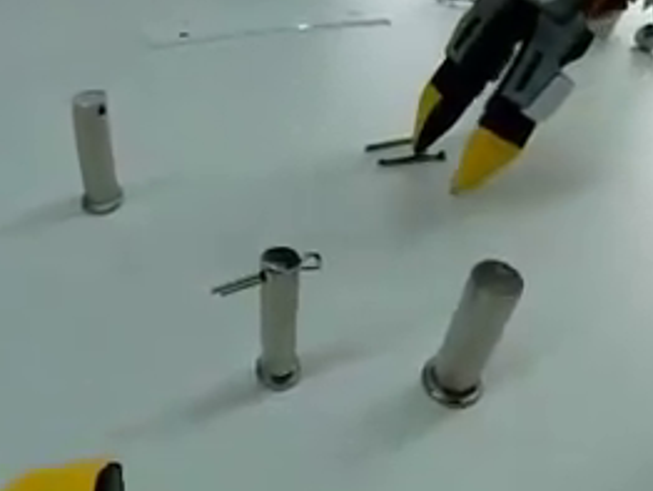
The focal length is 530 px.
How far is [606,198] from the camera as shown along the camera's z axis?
1.152ft

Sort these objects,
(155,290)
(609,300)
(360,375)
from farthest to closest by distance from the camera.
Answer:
(609,300), (155,290), (360,375)

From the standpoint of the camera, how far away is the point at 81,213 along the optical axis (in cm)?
27.7

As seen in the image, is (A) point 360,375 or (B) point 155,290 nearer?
(A) point 360,375

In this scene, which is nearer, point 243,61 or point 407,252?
point 407,252

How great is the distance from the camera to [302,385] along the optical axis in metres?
0.212

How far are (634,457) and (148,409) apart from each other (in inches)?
8.09

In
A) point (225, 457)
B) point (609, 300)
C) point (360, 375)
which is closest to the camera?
point (225, 457)

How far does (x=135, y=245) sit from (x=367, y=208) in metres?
0.133

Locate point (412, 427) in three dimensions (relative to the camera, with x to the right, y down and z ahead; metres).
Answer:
(0.033, 0.073, 0.200)

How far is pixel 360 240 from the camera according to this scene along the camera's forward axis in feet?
0.935

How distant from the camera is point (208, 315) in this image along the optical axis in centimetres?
23.4

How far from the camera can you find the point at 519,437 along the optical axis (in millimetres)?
199

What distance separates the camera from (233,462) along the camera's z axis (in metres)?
0.182

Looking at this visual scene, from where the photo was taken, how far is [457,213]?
314 mm

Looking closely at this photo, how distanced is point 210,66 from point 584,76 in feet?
1.445

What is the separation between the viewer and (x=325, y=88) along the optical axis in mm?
428

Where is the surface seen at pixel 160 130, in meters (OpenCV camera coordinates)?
(-0.116, -0.078, 0.348)

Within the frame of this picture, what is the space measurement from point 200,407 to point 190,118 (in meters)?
0.233

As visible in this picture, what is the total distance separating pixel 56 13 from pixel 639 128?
2.237 feet

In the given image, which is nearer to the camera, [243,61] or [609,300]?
[609,300]

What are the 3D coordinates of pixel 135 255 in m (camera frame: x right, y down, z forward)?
(-0.097, 0.005, 0.257)

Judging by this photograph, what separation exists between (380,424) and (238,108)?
266 mm
